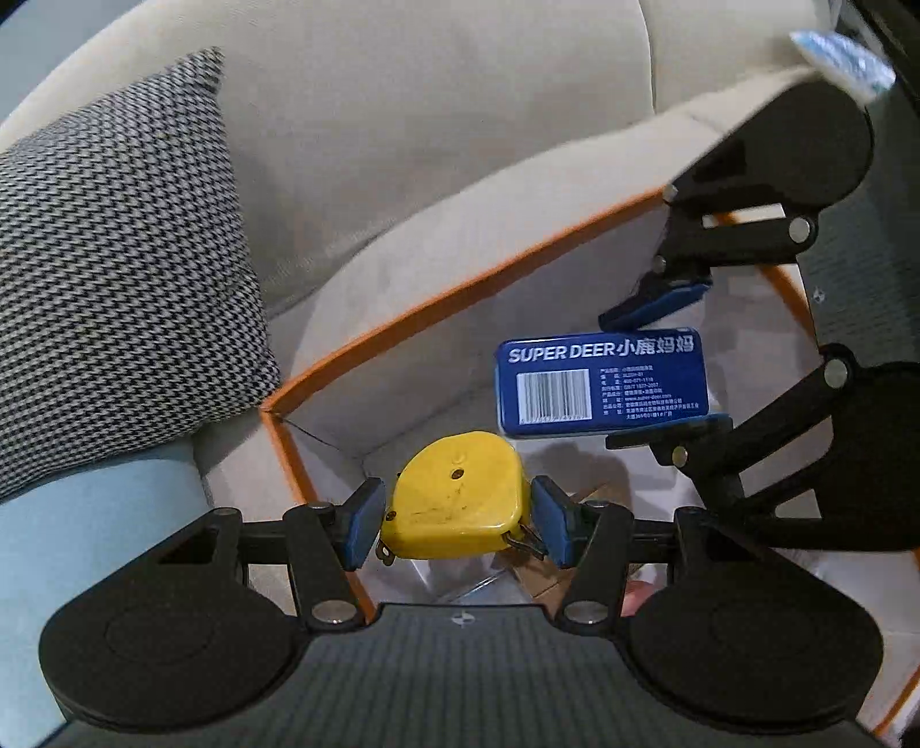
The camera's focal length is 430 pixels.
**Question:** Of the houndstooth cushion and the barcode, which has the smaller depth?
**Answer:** The barcode.

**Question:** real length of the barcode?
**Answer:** 27 mm.

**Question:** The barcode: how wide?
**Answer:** 19 mm.

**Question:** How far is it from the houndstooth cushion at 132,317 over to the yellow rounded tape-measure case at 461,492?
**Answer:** 233 mm.

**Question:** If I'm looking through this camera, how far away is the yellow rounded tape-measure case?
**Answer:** 131 mm.

